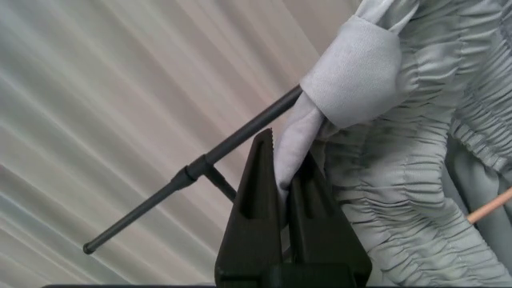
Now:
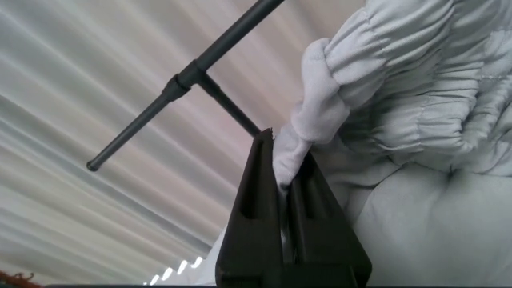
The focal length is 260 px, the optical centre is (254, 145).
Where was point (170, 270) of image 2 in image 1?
out of view
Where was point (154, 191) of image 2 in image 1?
[154, 274]
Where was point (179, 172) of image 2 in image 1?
[182, 254]
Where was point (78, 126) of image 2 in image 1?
[86, 205]
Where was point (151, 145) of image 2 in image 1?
[156, 225]
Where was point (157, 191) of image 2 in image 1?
[156, 274]
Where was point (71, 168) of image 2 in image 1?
[70, 248]
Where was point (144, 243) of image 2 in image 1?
out of view
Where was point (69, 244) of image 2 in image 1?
out of view
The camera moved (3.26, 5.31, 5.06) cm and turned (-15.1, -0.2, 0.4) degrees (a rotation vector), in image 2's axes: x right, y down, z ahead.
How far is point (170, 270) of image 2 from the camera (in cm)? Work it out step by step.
In image 1: out of view, so can't triangulate
Depth by eye ≈ 189.3 cm
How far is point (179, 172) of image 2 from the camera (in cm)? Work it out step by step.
In image 1: (182, 254)
Lens distortion: small
With the camera's turn undone = (182, 254) rotated by (15.1, 0.2, -0.4) degrees = (188, 180)
Disparity in x = 188 - 179 = 9 px, too small to triangulate
Depth by eye ≈ 136.3 cm
